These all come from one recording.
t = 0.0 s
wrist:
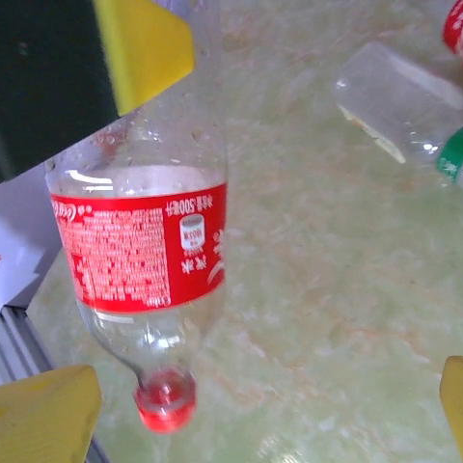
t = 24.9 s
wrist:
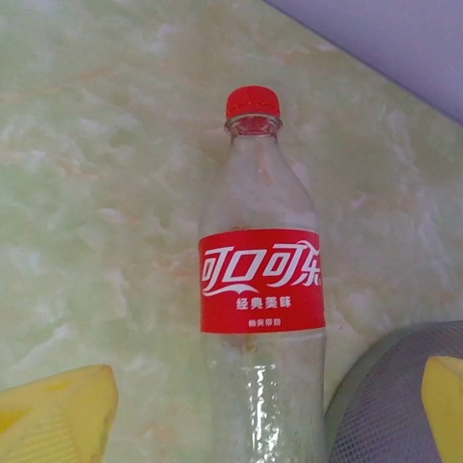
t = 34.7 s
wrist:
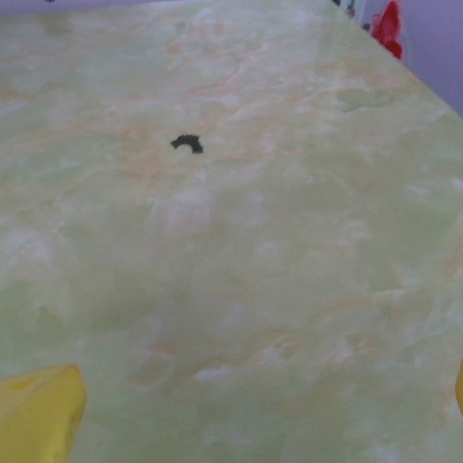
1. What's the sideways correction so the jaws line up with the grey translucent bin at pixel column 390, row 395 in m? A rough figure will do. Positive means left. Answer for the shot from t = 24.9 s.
-0.06
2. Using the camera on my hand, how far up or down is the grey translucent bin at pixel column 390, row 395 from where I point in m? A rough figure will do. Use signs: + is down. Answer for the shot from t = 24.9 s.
0.09
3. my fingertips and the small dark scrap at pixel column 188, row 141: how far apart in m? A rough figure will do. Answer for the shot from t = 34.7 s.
0.17
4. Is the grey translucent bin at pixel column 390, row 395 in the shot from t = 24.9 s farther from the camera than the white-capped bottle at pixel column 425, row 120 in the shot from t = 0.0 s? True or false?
False
